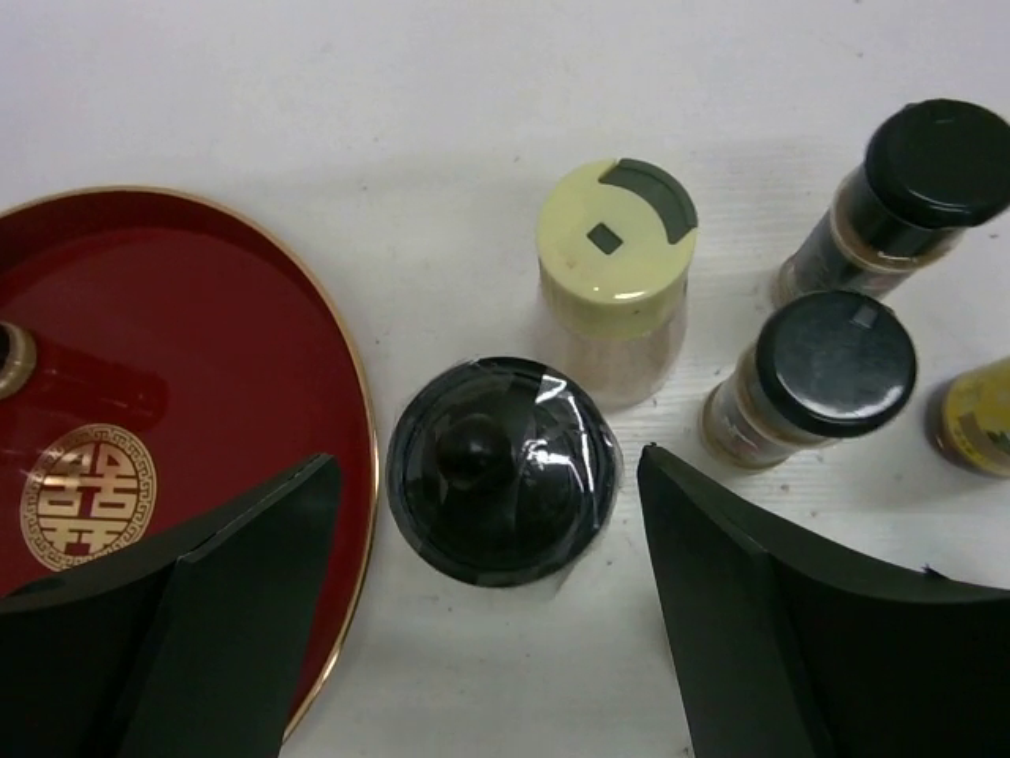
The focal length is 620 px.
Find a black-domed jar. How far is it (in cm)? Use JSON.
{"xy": [502, 469], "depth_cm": 14.0}
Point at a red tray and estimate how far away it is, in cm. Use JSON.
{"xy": [205, 316], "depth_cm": 30.7}
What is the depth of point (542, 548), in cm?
15.5
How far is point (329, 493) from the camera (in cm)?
14.3
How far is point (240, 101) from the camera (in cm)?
34.1
